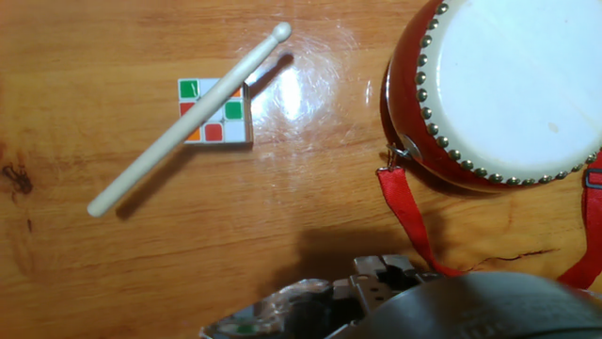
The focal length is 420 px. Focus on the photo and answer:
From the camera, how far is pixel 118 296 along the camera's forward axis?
0.42m

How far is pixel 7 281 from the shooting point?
1.375ft

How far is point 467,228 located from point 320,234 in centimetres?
14.8

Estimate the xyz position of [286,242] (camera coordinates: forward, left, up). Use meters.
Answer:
(0.426, 0.021, -0.070)

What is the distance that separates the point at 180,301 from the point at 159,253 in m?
0.05

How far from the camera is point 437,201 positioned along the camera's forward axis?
0.43m

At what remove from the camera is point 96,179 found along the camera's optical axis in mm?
419

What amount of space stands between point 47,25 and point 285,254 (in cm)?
32.0

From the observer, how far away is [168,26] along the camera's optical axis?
41.4 cm

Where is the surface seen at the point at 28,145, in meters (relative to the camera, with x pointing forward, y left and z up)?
(0.415, 0.270, 0.026)

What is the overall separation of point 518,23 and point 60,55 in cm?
40.4

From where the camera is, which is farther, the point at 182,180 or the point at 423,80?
the point at 182,180

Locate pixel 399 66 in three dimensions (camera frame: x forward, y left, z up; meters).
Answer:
(0.347, -0.075, 0.086)

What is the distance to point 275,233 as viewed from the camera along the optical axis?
0.43 metres

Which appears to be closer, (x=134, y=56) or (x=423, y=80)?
(x=423, y=80)

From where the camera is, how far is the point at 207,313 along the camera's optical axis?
1.401 feet

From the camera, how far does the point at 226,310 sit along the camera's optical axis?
0.43m

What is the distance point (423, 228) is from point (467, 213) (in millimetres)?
52

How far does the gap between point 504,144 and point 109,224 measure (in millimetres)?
363

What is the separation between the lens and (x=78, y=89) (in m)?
0.41

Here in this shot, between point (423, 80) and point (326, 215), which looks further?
point (326, 215)
